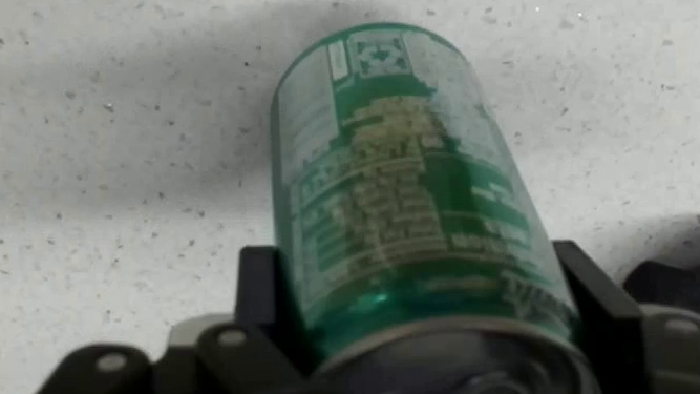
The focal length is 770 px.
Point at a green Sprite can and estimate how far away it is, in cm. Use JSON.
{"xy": [417, 253], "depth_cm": 12.7}
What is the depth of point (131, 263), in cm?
28.1
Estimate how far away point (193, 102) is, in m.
0.237
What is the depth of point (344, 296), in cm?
12.7
